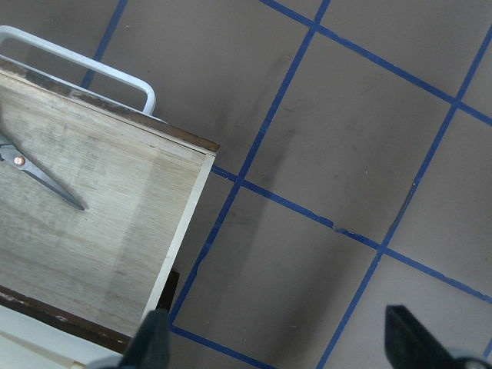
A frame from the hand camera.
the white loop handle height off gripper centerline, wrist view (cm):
18.7 up
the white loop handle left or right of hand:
left
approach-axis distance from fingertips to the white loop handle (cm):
19.6
